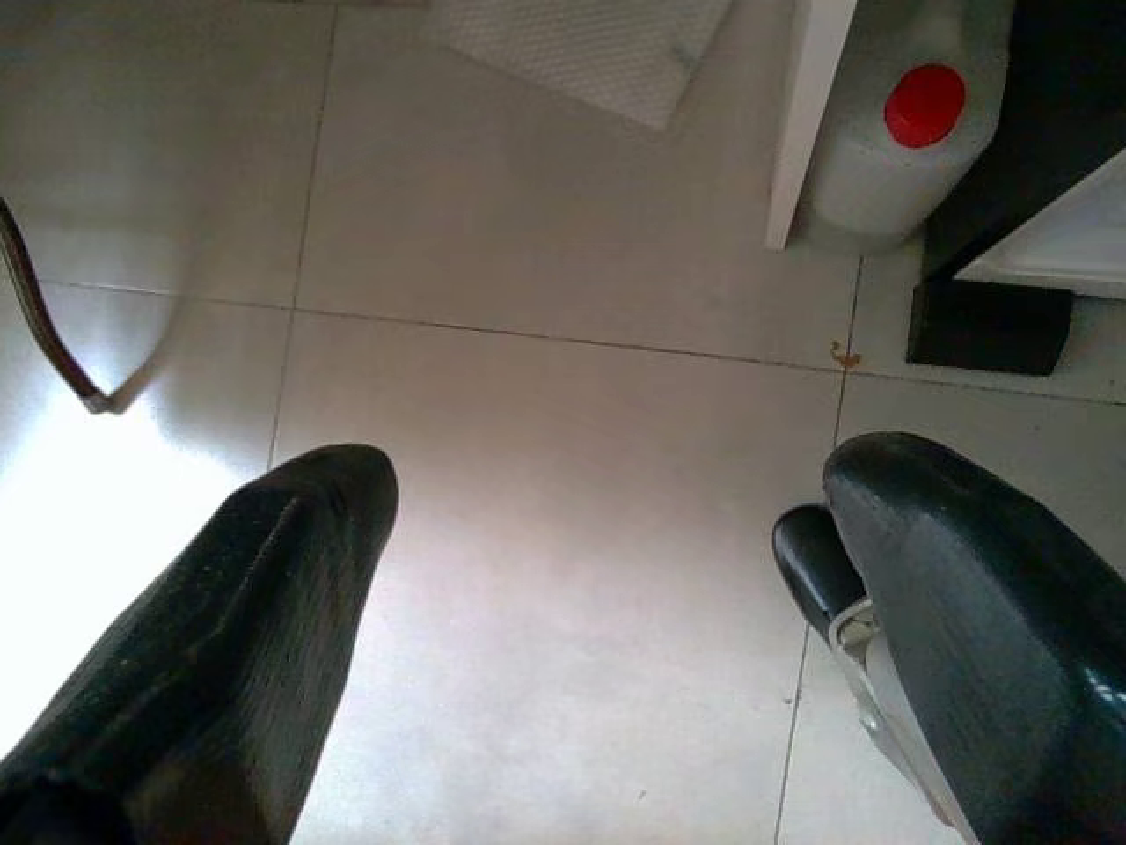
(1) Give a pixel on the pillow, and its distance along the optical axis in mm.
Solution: No pillow in this image.
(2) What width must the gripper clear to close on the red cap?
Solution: 42 millimeters.
